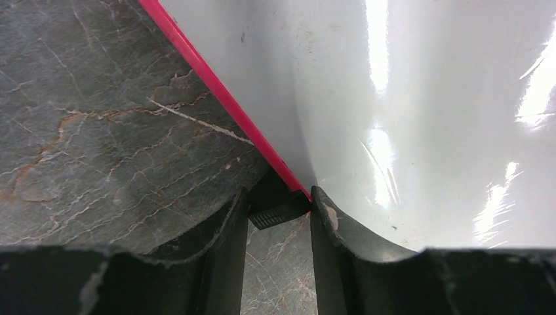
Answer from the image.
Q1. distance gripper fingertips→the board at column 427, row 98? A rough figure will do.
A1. 10 centimeters from the fingertips.

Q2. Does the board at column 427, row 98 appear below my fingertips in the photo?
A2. No.

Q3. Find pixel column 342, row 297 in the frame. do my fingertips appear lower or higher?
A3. In the frame, the fingertips appear higher than pixel column 342, row 297.

